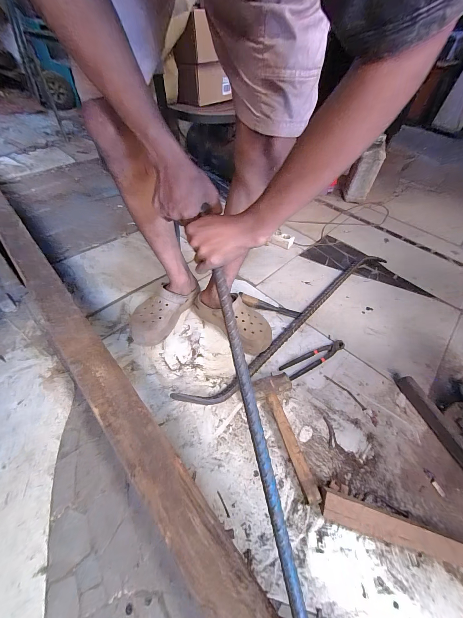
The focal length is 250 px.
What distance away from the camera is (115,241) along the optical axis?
3.391 ft

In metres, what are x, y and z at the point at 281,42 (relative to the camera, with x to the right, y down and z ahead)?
(0.067, -0.360, 0.336)

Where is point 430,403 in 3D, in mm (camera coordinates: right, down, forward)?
(515, 244, 643)

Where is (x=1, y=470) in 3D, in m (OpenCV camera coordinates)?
(-0.468, 0.329, 0.504)

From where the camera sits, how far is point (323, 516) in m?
0.496

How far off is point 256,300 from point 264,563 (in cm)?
61.2

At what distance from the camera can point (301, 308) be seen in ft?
2.819

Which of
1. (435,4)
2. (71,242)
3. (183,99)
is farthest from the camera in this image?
(71,242)

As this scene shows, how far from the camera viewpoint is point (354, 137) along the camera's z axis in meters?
0.253

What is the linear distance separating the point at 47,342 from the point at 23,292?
0.223 m

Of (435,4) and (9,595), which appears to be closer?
(435,4)

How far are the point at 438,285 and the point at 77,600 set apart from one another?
1.414 m

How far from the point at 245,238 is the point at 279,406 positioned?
16.65 inches

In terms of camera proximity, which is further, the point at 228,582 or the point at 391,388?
the point at 391,388

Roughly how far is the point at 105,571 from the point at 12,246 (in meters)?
0.873

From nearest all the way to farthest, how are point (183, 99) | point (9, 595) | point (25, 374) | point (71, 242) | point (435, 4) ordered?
point (435, 4) < point (9, 595) < point (25, 374) < point (183, 99) < point (71, 242)

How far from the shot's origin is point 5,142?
72.05 inches

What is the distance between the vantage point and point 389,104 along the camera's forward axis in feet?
0.766

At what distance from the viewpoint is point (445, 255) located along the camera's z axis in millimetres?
1225

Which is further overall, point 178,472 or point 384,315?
point 384,315

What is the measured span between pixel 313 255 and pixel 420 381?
0.611m

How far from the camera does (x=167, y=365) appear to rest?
2.248ft

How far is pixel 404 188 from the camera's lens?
1650 mm
